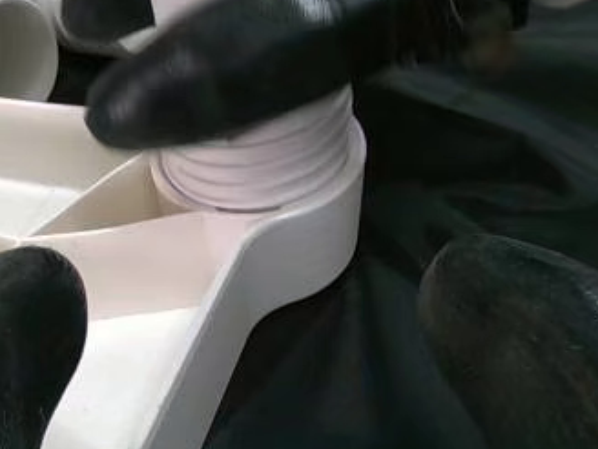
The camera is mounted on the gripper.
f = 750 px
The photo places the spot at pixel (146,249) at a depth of 17 centimetres.
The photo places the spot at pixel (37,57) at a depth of 25 centimetres.
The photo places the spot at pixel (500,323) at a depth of 8 centimetres.
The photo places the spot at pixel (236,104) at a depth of 14 centimetres.
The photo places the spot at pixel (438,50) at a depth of 14 centimetres.
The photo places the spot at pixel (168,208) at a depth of 18 centimetres.
